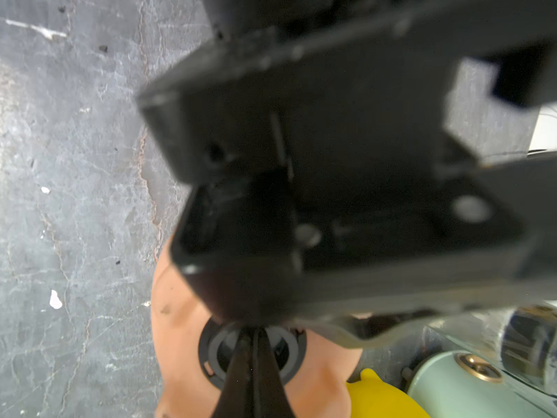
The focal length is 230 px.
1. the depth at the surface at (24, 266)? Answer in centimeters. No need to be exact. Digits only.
12
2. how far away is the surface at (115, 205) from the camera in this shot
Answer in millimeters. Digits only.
139
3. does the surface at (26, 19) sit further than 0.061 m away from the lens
Yes
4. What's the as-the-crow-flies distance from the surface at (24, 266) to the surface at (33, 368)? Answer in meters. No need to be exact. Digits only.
0.06
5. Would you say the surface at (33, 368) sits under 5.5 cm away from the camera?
No
